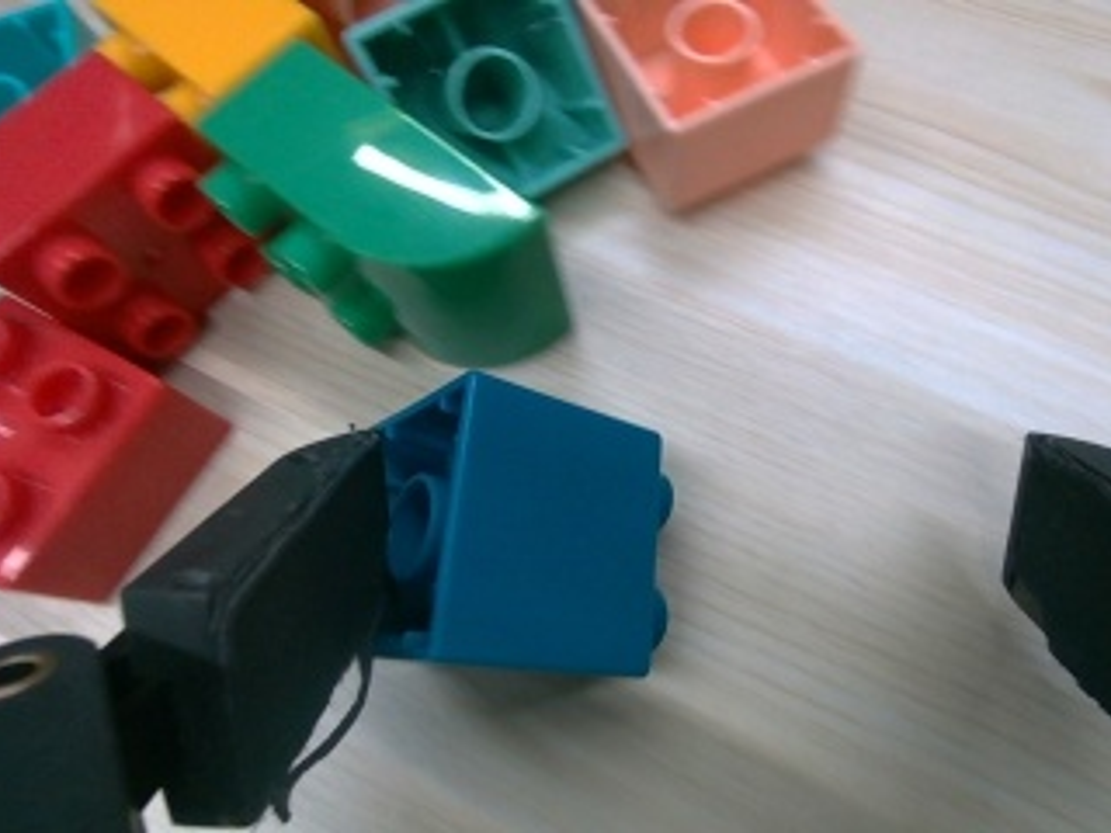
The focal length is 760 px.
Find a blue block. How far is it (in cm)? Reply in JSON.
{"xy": [525, 484], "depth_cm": 7.9}
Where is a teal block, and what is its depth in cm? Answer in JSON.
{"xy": [480, 64], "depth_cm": 11.5}
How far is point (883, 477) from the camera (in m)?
0.11
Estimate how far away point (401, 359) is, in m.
0.12
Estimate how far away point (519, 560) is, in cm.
8.5
